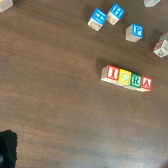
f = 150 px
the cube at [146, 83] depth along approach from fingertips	0.253 metres.
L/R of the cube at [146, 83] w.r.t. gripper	Right.
